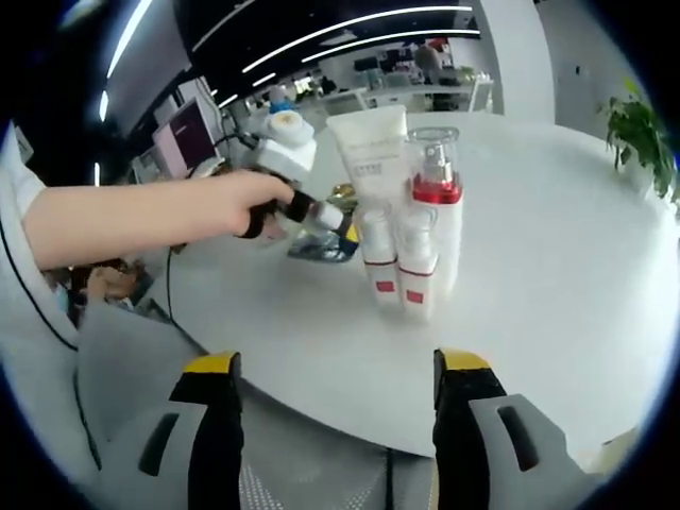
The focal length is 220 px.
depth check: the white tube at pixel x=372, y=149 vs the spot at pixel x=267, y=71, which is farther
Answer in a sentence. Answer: Ranking the white tube at pixel x=372, y=149 and the spot at pixel x=267, y=71 by depth, the farther comes out as the spot at pixel x=267, y=71.
